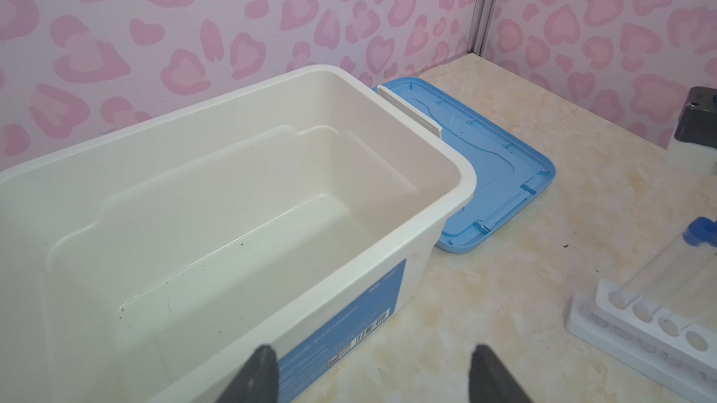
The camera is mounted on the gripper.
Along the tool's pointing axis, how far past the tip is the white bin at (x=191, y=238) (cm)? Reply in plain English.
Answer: For the fingertips to be even with the white bin at (x=191, y=238), the arm must advance 26.1 cm.
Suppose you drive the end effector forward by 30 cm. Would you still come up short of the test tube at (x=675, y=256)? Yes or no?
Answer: No
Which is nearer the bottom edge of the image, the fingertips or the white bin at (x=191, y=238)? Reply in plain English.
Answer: The fingertips are closer to the bottom edge than the white bin at (x=191, y=238).
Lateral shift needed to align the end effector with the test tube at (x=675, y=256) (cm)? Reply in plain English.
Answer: The lateral move that lines the hand up with the test tube at (x=675, y=256) is 25.3 cm right.
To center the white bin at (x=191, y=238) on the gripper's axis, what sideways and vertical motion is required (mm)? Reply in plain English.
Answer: Aligning the claw with the white bin at (x=191, y=238) in gripper coordinates takes 193 mm left and 165 mm down.
